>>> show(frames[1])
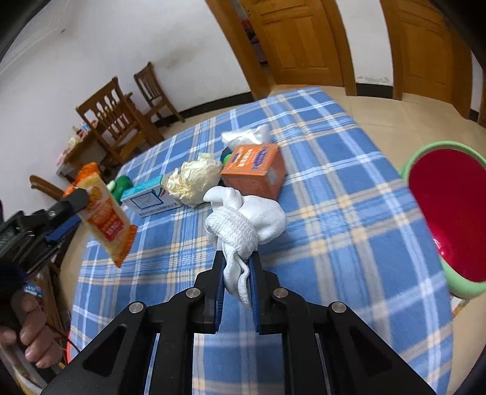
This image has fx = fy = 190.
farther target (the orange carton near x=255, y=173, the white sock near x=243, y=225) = the orange carton
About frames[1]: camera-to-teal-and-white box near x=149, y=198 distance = 0.233 m
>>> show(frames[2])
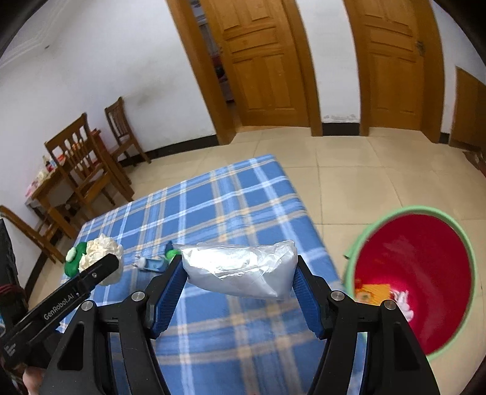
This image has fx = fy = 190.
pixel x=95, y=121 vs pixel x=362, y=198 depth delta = 0.948 m
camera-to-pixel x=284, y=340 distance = 0.139 m
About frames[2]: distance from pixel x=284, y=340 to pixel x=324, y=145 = 1.498 m
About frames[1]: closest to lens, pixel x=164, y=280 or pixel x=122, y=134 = pixel x=164, y=280
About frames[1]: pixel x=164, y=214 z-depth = 0.255 m
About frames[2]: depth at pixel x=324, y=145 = 1.389 m
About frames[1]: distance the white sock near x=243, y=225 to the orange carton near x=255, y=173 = 0.064 m
